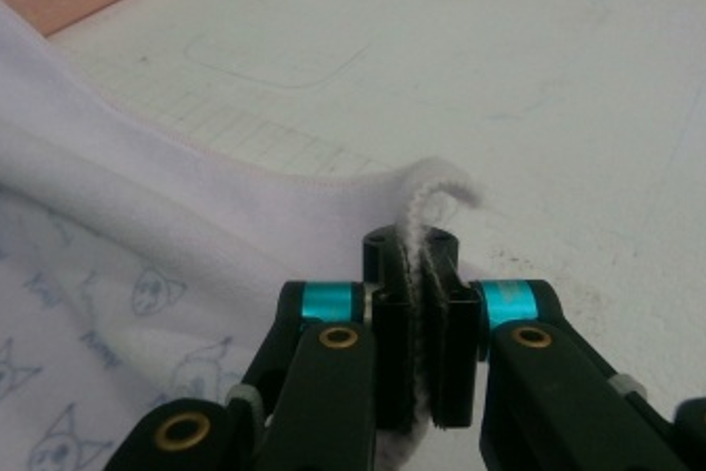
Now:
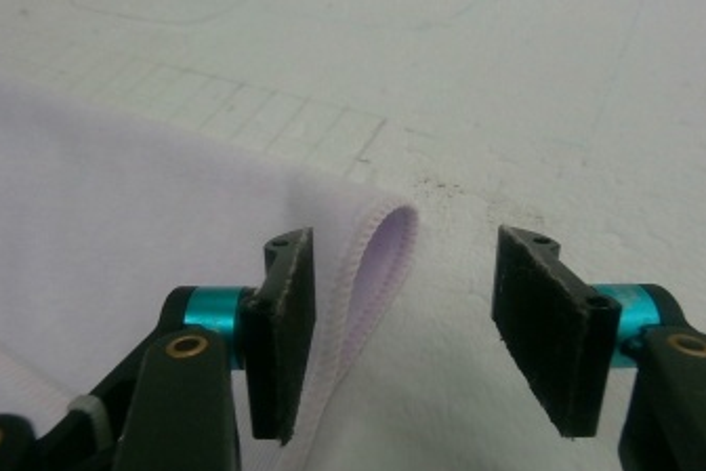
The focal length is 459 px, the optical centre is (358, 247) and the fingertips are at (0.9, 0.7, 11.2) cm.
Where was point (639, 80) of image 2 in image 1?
[685, 187]
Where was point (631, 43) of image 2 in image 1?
[679, 152]
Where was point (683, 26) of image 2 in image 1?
out of view
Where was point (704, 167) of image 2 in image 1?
out of view
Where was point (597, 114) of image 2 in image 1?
[648, 212]
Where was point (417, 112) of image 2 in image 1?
[493, 193]
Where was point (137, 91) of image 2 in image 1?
[248, 144]
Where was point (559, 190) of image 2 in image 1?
[614, 275]
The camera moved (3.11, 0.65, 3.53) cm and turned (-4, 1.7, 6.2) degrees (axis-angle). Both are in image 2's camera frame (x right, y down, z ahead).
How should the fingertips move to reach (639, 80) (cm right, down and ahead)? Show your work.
Same point in image 1: (685, 187)
Lens distortion: small
Corrected for the turn = (685, 187) rotated by (4, -1.7, -6.2) degrees = (659, 121)
Disparity in y = 121 - 80 = 41 px
Pixels from centre = 121 - 247 = -126 px
Depth = (focal length * move down - pixels from centre * move ahead) / disparity = (459 * 0.65 - (-126) * 3.53) / 41 = (298.35 - (-444.78)) / 41 = 743.13 / 41 = 18.1 cm
Right of the camera = (x - centre x) * depth / focal length = (639 - 358) * 18.1 / 459 = 11.1 cm
Down from the camera = (y - centre y) * depth / focal length = (80 - 247) * 18.1 / 459 = -6.6 cm
From the fingertips = (right, down, depth) - fingertips = (11.1, -6.6, 18.1) - (0.9, 0.7, 11.2) = (10.2, -7.3, 6.9) cm
Is that point where the fingertips would close? no
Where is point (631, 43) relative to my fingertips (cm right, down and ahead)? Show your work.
Same point in image 1: (679, 152)
Lens distortion: small
Corrected for the turn = (679, 152) rotated by (4, -1.7, -6.2) degrees = (651, 87)
Disparity in y = 87 - 43 = 44 px
Pixels from centre = 87 - 247 = -160 px
Depth = (focal length * move down - pixels from centre * move ahead) / disparity = (459 * 0.65 - (-160) * 3.53) / 44 = (298.35 - (-564.8)) / 44 = 863.15 / 44 = 19.6 cm
Right of the camera: about 11.8 cm
Down from the camera: about -8.8 cm
From the fingertips = (right, down, depth) - fingertips = (11.8, -8.8, 19.6) - (0.9, 0.7, 11.2) = (10.9, -9.5, 8.4) cm
Is that point where the fingertips would close? no
